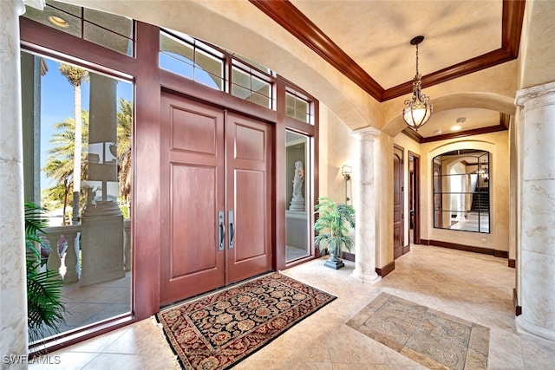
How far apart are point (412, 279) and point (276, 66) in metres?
3.65

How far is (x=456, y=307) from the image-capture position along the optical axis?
8.64 ft

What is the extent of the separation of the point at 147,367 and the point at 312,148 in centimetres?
396

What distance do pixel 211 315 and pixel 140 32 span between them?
10.5ft

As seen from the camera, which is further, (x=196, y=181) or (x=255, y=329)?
(x=196, y=181)

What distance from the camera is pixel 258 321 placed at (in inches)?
91.6

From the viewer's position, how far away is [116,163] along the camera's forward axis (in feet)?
7.97

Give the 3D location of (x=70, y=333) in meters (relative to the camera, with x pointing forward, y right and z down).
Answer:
(2.00, -1.88, 1.35)

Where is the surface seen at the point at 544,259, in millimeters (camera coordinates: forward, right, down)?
(2025, 2452, 686)

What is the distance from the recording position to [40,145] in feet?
6.58

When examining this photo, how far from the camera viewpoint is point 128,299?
94.8 inches

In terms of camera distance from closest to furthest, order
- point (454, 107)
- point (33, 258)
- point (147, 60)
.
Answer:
point (33, 258) → point (147, 60) → point (454, 107)

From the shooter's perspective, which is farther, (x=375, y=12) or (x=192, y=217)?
(x=192, y=217)

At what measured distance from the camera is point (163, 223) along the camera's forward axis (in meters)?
2.62

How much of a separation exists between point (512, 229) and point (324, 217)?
3.28m

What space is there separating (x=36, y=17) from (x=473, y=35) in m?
4.02

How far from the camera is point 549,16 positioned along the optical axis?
55.0 inches

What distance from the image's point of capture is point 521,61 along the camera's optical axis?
6.54 ft

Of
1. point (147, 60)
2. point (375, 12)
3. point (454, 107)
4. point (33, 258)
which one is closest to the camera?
point (33, 258)

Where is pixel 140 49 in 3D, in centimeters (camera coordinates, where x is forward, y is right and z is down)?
(239, -149, -147)

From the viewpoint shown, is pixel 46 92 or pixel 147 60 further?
pixel 147 60

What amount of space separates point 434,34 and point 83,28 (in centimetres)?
341

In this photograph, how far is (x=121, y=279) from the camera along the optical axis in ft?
7.97
